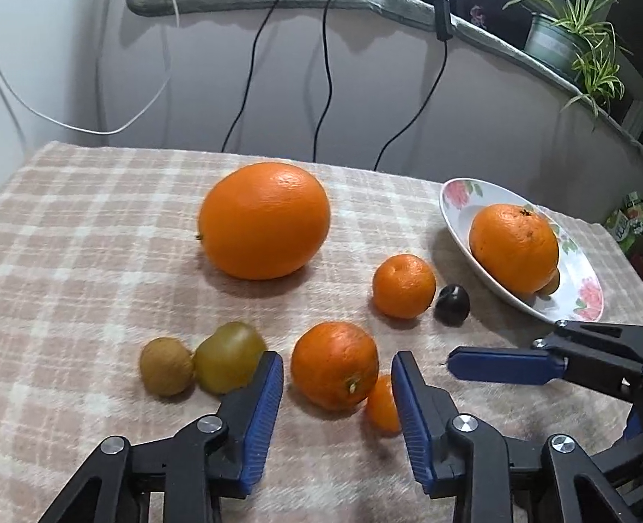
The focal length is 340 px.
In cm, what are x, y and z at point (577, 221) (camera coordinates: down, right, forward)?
(-6.8, 40.6, 41.8)

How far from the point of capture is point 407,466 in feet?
0.421

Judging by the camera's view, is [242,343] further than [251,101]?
No

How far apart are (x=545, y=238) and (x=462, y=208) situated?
0.302ft

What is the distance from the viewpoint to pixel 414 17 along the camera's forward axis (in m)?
0.353

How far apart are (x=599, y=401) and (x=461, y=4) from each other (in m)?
1.280

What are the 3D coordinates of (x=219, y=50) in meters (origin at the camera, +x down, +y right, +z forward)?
(-0.277, -0.136, 0.363)

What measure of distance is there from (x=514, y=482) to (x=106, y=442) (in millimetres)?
103

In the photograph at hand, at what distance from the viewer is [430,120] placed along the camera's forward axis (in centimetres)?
48.1

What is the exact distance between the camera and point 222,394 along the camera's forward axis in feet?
0.455

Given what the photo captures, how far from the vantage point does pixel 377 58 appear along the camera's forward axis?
40.2cm

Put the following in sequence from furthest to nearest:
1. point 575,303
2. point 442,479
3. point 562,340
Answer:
point 575,303, point 562,340, point 442,479

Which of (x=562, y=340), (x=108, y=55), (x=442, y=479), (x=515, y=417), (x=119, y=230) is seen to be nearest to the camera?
(x=442, y=479)

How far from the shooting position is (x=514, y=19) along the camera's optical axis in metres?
0.868

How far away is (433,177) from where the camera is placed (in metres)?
0.563

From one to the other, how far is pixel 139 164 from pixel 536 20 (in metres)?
0.738

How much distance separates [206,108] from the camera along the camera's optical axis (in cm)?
42.1

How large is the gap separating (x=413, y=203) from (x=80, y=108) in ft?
1.419

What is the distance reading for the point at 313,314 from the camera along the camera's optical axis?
18.5cm

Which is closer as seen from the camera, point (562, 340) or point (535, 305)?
point (562, 340)

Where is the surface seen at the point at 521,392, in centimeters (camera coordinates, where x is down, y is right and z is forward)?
(8.1, 12.4, 17.1)

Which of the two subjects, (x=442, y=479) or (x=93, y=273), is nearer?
(x=442, y=479)
